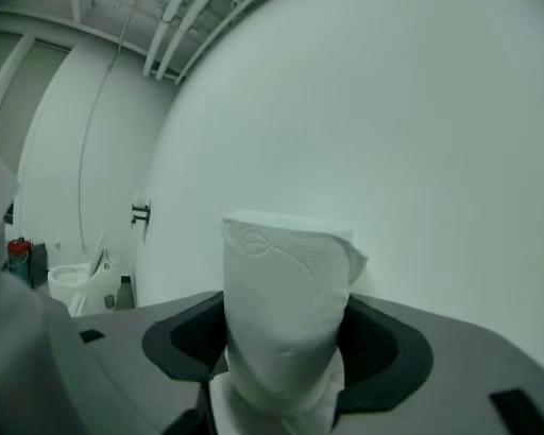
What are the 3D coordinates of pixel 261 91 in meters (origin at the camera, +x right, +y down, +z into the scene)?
(-0.021, -0.228, 0.248)

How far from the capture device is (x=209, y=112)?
409 millimetres

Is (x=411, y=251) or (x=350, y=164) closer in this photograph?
(x=411, y=251)

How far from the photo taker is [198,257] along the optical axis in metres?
0.29

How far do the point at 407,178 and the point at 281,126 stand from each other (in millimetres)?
164

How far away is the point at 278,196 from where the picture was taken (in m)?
0.18

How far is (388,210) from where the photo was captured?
0.10 metres

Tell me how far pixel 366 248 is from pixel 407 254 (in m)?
0.03

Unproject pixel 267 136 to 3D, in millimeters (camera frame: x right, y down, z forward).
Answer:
(-8, -115, 213)

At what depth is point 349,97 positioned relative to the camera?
13.8cm

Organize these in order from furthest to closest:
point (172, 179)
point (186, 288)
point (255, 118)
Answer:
point (172, 179)
point (186, 288)
point (255, 118)

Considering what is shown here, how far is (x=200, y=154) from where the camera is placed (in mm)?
375

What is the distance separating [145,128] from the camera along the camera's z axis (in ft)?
4.79

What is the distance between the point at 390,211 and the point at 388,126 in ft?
0.25

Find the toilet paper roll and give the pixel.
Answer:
(288,288)

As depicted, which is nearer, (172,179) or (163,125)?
(172,179)

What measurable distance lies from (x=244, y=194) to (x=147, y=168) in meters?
2.01

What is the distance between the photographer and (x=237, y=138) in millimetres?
265
